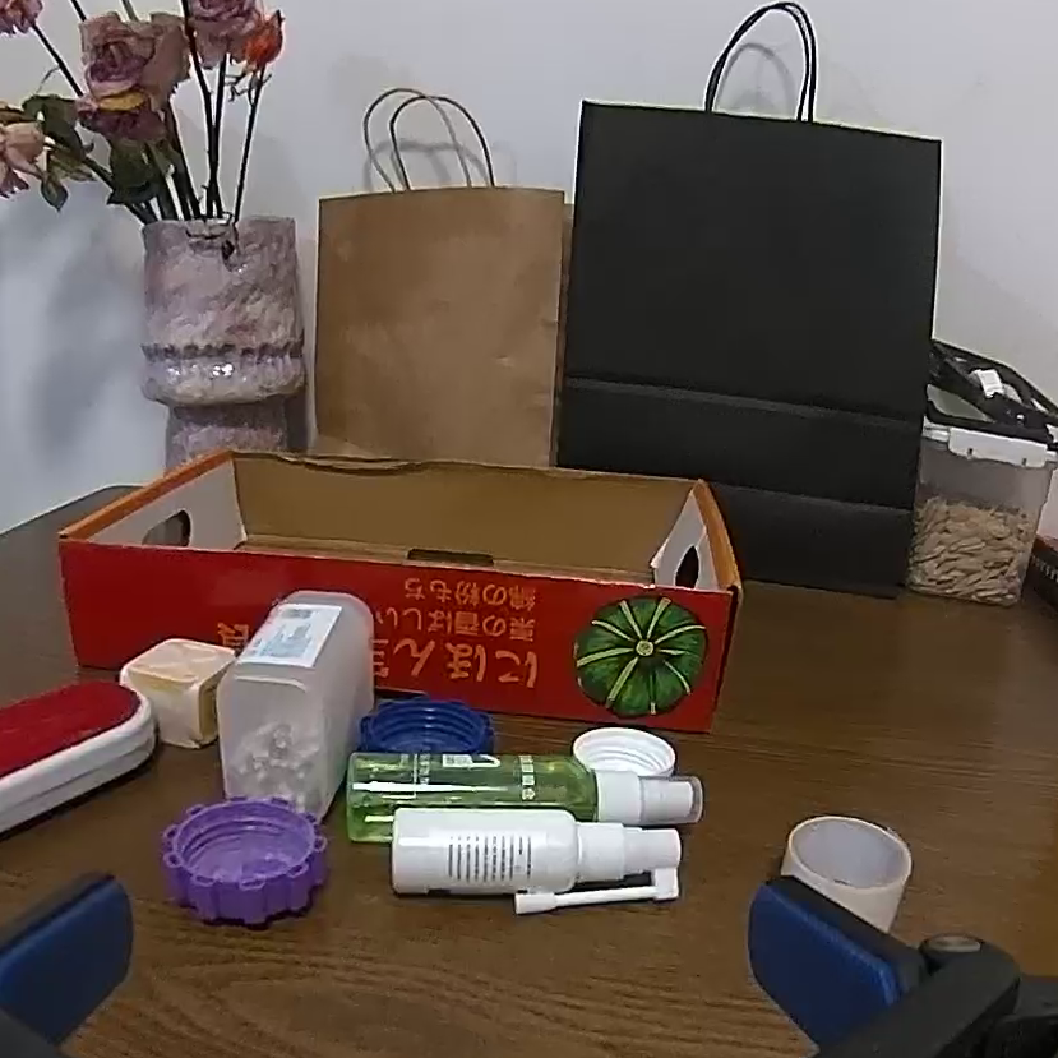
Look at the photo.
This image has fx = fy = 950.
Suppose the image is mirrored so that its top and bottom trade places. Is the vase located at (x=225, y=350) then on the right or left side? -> left
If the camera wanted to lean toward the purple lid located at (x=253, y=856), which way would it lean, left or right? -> left
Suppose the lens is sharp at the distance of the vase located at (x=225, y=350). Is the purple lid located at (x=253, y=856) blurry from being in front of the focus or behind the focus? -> in front of the focus
